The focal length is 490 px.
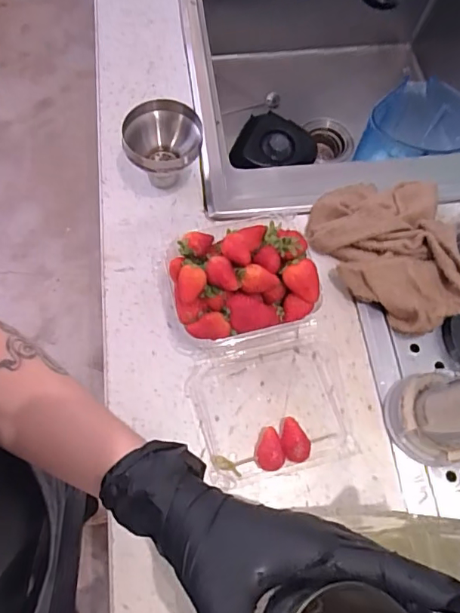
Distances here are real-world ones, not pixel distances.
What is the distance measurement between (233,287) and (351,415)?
168 mm

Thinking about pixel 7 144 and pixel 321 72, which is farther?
pixel 7 144

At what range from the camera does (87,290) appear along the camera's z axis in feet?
4.540

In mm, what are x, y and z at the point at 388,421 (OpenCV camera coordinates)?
(149, 107, 496)

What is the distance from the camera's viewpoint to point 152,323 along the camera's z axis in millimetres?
509

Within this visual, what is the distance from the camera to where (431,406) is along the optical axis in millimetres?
452

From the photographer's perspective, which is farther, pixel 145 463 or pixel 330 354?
pixel 330 354

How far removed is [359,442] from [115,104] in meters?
0.476

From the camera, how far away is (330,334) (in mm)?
515

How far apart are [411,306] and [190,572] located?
13.33 inches

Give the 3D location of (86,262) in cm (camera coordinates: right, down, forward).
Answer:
(-41.6, -13.0, 138.1)

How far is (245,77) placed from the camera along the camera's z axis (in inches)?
39.86

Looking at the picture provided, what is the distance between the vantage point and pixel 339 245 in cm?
52.7

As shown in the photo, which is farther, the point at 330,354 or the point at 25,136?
the point at 25,136

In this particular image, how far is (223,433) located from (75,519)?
22.6 centimetres

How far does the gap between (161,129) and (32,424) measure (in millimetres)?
354

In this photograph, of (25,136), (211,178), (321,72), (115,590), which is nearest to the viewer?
(115,590)

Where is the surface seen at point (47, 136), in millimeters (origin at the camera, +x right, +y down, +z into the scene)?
(-598, -560, 1521)

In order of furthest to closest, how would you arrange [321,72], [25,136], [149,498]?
[25,136] → [321,72] → [149,498]

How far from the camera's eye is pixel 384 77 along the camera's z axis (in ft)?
3.295

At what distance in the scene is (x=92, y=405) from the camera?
1.084ft

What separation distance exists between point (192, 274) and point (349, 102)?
0.720 meters

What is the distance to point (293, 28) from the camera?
116.7 cm
